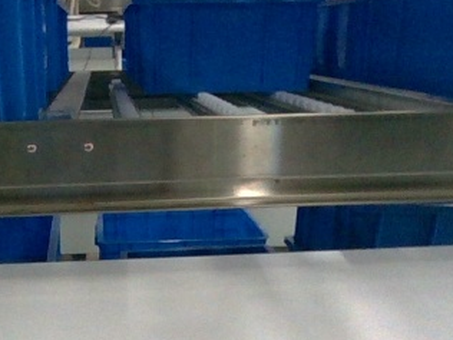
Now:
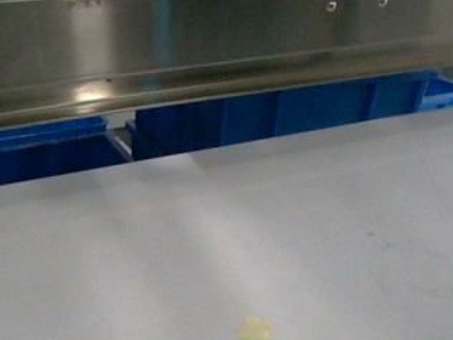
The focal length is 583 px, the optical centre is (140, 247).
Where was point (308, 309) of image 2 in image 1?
out of view
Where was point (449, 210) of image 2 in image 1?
out of view
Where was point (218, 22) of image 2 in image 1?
[373, 142]
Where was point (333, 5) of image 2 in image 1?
out of view
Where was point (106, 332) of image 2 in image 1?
out of view
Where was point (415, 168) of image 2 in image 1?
out of view
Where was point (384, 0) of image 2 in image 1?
out of view
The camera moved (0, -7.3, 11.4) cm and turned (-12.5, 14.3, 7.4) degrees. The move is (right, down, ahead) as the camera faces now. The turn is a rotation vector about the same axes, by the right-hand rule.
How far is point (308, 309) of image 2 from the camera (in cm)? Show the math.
Same point in image 1: out of view, so can't triangulate
Depth by eye ≈ 43.5 cm
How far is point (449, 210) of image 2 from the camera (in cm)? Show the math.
Same point in image 1: out of view, so can't triangulate
Depth by eye ≈ 54.0 cm
